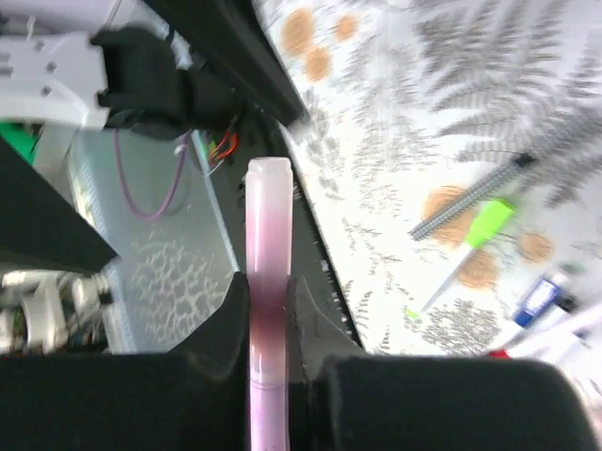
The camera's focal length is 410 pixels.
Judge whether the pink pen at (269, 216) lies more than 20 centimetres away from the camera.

No

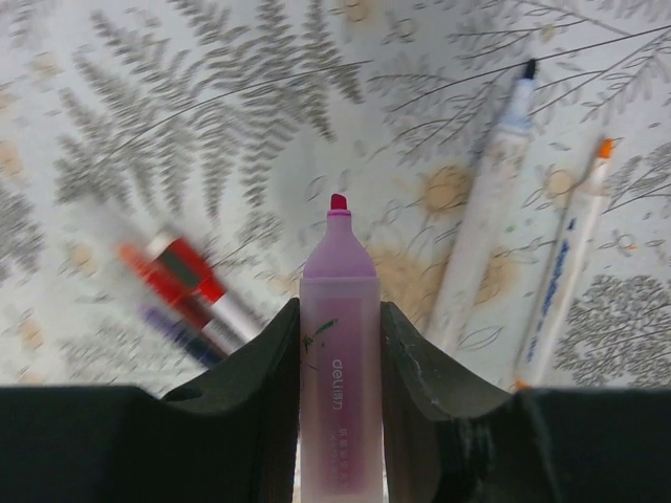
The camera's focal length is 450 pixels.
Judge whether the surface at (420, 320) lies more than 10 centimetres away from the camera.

Yes

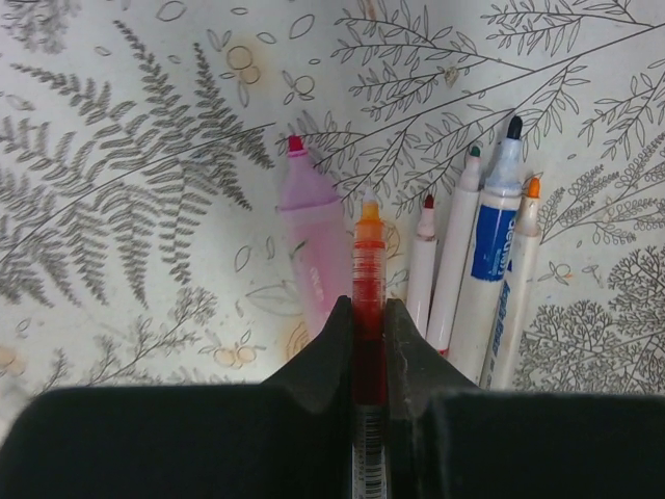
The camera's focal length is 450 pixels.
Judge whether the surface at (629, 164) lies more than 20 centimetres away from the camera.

No

